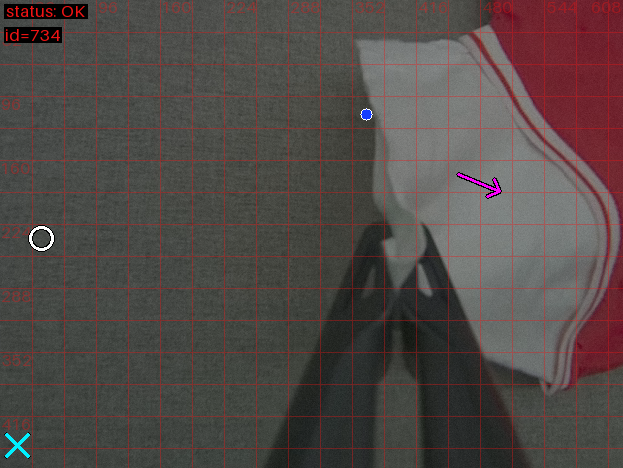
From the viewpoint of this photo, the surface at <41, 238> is 18 cm away.
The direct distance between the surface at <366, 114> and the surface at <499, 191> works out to 7 cm.
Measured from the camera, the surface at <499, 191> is 15 cm away.
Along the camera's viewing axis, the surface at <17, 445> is 17 cm out.
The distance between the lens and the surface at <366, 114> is 20 cm.
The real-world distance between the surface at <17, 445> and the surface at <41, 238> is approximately 7 cm.
